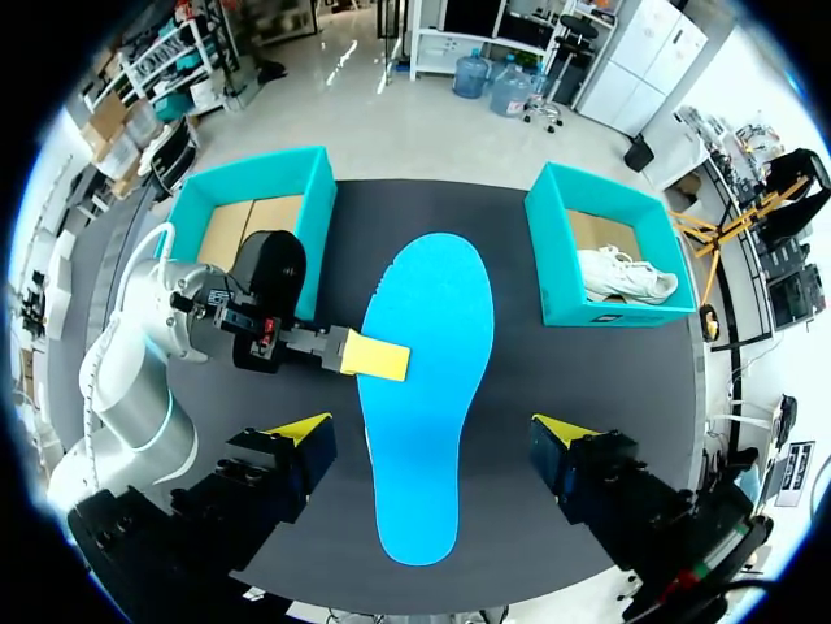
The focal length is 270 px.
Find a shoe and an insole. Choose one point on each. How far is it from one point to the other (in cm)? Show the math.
Shoe: pixel (610, 272), depth ≈ 45.3 cm
Insole: pixel (431, 306), depth ≈ 17.9 cm
Gap in the image plane ≈ 36.2 cm
Depth gap = 45.3 - 17.9 = 27.4 cm
Distance = √(gap in the image plane² + depth gap²) = √(36.2² + 27.4²) = 45.4 cm
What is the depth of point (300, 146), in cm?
152.4
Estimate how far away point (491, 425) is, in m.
0.448
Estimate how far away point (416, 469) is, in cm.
16.2
